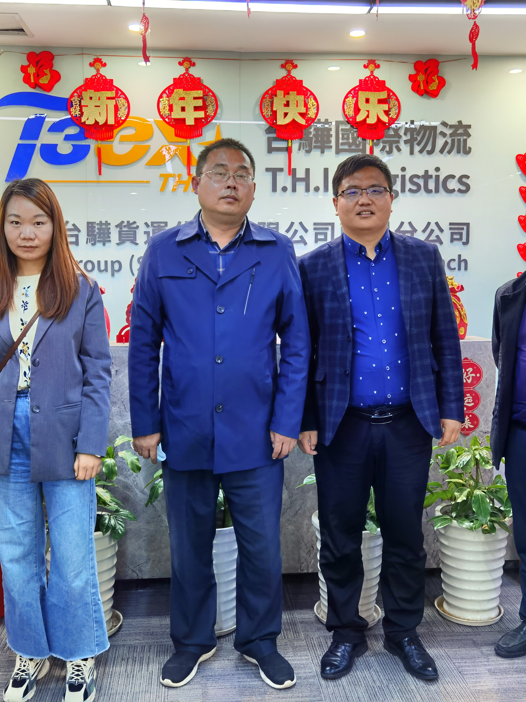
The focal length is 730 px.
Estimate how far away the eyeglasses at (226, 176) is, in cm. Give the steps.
Opposite edges: (201, 175), (253, 179)
Real span across the line of sight ≈ 16.8 cm
Apparent span = √((253 − 201)² + (179 − 175)²) = 52 px
Distance from the camera = focal length × real span ÷ apparent span = 730 × 16.8 ÷ 52 = 235.8 cm
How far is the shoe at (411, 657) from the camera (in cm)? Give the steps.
Opposite edges: (384, 639), (437, 678)
Real span across the line of sight ≈ 23.4 cm
Apparent span = √((437 − 384)² + (678 − 639)²) = 66 px
Distance from the camera = focal length × real span ÷ apparent span = 730 × 23.4 ÷ 66 = 258.8 cm
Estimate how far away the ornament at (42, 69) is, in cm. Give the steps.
Opposite edges: (48, 51), (48, 92)
Real span across the line of sight ≈ 25.2 cm
Apparent span = 92 − 51 = 41 px
Distance from the camera = focal length × real span ÷ apparent span = 730 × 25.2 ÷ 41 = 448.7 cm
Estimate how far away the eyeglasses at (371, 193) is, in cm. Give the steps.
Opposite edges: (337, 196), (388, 189)
Real span across the line of sight ≈ 16.5 cm
Apparent span = √((388 − 337)² + (196 − 189)²) = 51 px
Distance from the camera = focal length × real span ÷ apparent span = 730 × 16.5 ÷ 51 = 236.2 cm
